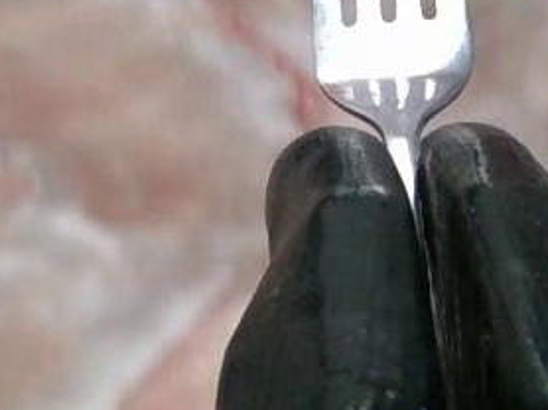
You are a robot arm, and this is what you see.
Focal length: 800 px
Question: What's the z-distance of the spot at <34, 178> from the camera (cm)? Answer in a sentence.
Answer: From where the picture was taken, the spot at <34, 178> is about 27.4 cm away.

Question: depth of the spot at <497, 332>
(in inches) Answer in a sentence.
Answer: The estimated depth of the spot at <497, 332> from the camera is 2.5 in.

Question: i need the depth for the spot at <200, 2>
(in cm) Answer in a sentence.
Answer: The camera is separated from the spot at <200, 2> by 37.1 cm.

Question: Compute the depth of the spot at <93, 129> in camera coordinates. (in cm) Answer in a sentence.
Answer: Measured from the camera, the spot at <93, 129> is 29.6 cm away.

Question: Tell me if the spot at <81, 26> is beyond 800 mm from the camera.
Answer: no

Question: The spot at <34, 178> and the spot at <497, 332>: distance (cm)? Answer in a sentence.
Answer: The estimated distance from the spot at <497, 332> to the spot at <34, 178> is 23.4 cm.

